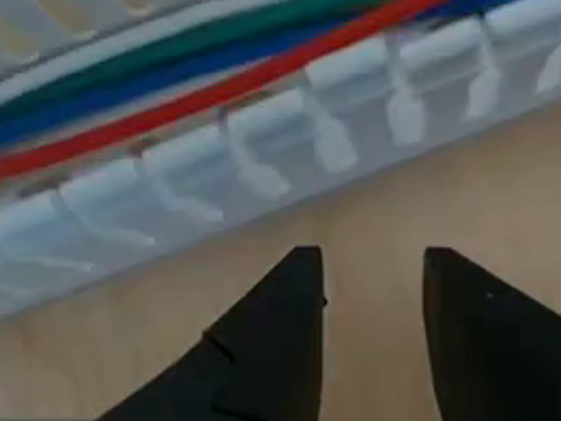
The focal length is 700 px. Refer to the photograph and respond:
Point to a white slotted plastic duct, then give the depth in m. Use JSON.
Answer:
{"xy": [336, 106], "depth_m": 0.105}

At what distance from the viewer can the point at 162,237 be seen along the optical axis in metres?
0.14

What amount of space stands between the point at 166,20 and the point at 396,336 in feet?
0.27

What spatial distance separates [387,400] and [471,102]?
0.195 feet

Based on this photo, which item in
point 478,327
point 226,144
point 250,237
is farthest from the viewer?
point 250,237

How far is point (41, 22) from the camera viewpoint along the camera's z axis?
0.14 meters

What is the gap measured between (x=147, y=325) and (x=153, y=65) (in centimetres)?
5.5

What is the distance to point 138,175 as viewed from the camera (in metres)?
0.10

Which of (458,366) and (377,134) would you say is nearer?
(458,366)

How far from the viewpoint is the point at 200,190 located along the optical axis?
11.4cm

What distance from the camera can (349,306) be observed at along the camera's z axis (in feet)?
0.46

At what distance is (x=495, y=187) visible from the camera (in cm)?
13.9

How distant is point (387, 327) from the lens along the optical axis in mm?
139

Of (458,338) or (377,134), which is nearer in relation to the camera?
(458,338)

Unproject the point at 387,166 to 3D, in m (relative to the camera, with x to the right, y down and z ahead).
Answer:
(0.022, -0.009, 0.143)

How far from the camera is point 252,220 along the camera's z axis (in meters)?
0.15

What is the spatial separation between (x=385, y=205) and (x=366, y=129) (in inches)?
1.12

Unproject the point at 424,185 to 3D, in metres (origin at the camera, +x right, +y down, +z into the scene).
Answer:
(0.030, -0.005, 0.143)
